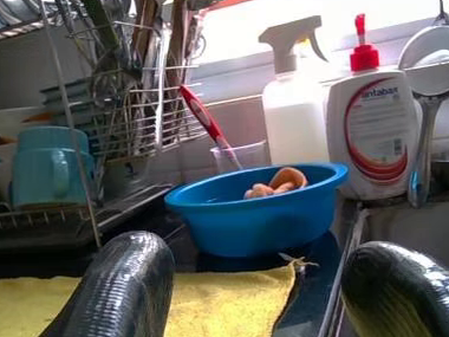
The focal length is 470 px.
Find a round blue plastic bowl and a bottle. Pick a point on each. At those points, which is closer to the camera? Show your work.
Round blue plastic bowl: at (311, 205), depth ≈ 37.7 cm
Bottle: at (373, 124), depth ≈ 49.3 cm
Comparison: 37.7 < 49.3
Answer: round blue plastic bowl
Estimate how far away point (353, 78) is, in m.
0.488
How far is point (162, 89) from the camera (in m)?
0.481
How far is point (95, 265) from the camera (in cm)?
8.3
